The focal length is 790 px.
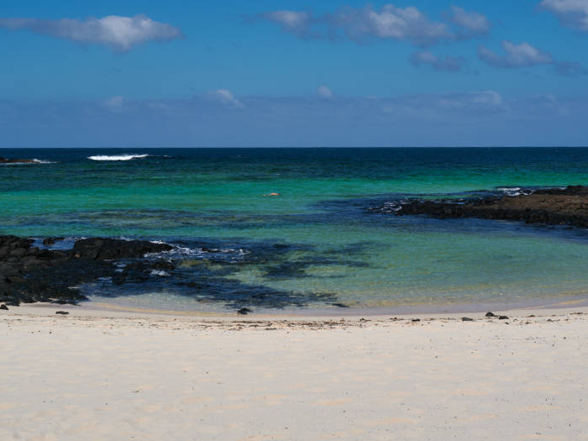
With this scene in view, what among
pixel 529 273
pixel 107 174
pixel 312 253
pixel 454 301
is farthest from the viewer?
pixel 107 174

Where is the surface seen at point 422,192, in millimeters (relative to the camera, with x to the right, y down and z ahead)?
(7063, -1527, 43351)

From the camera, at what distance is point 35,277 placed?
15971mm

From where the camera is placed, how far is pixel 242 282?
16097 millimetres

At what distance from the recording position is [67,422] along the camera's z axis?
6428 mm

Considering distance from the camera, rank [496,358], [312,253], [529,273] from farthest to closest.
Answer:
[312,253]
[529,273]
[496,358]

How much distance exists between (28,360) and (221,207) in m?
25.5

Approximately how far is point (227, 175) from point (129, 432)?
57.7 metres

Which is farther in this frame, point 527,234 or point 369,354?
point 527,234

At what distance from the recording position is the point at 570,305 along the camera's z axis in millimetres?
13585

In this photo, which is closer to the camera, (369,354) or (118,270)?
(369,354)

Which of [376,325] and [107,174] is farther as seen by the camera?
[107,174]

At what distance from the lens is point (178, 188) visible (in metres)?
48.0

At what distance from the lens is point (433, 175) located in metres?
63.0

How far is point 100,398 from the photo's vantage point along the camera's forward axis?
7.13m

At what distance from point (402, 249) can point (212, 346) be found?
1196cm

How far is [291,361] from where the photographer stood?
8.55 meters

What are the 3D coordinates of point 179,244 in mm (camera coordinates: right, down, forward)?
(-3119, 663, 21464)

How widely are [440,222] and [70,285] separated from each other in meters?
15.4

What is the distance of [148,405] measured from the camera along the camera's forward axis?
272 inches

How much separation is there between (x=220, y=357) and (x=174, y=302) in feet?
17.9

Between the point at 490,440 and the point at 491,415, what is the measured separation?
23.6 inches

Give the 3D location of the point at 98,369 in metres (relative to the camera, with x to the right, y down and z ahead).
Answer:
(-2.06, 1.57, 8.30)
